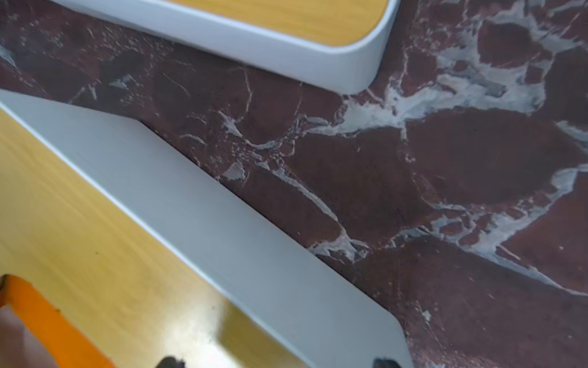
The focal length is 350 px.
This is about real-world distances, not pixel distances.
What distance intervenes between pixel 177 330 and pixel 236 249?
37mm

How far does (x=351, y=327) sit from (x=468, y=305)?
0.076 meters

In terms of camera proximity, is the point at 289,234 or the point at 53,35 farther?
the point at 53,35

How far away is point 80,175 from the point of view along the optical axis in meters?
0.116

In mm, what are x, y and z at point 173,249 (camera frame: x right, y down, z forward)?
(-39, 19, 111)

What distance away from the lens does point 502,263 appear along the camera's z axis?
7.11 inches

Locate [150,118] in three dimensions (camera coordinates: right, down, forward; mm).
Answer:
(-90, -38, 215)

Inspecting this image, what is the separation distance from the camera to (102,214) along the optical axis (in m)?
0.115

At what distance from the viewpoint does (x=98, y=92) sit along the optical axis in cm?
22.1

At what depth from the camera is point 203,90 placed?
207mm

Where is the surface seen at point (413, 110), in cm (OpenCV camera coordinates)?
(6.0, -3.5, 18.4)

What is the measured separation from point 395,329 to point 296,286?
0.218 feet

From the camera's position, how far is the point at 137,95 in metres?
0.215

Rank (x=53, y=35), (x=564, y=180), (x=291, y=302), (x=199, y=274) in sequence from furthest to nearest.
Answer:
1. (x=53, y=35)
2. (x=564, y=180)
3. (x=291, y=302)
4. (x=199, y=274)

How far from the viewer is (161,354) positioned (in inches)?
4.49

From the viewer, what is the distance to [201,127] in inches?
8.19

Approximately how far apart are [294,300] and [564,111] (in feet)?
0.488

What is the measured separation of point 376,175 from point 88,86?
0.189m

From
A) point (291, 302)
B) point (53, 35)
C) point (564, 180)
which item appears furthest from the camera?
point (53, 35)

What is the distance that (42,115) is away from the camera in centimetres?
13.3

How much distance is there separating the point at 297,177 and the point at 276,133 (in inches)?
1.02

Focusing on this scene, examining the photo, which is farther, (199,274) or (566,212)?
(566,212)

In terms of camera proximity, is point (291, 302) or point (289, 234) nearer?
point (291, 302)
